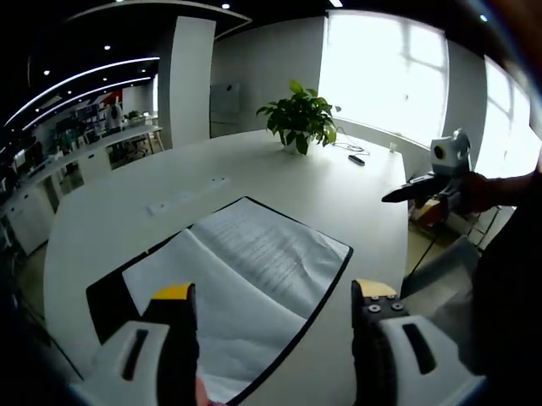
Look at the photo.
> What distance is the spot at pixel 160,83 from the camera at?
Around 191.5cm.
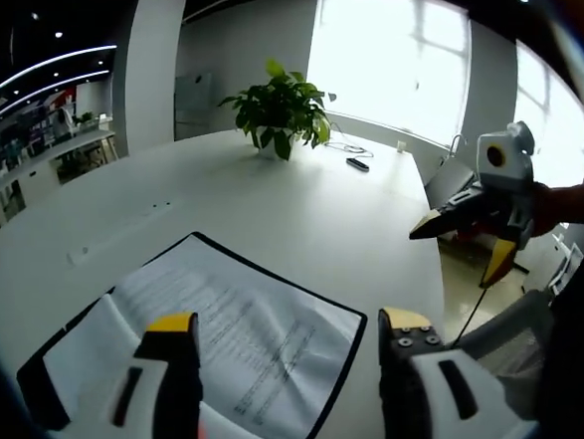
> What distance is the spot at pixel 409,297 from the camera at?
Around 28.0cm.
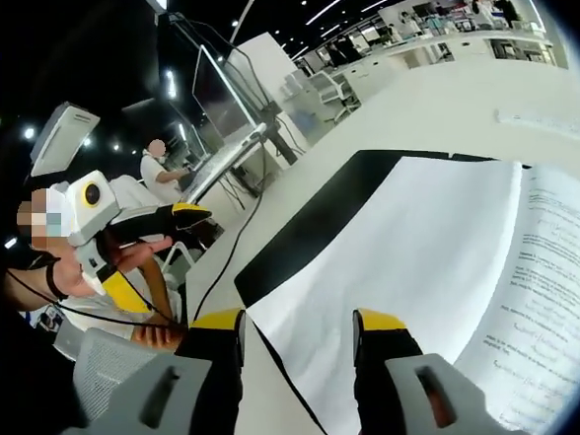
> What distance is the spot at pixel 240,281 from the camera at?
Around 29.8cm.
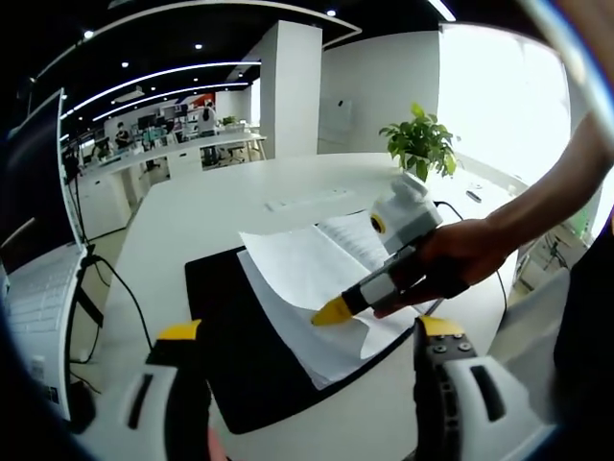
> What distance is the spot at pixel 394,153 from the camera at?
Around 87.3cm.
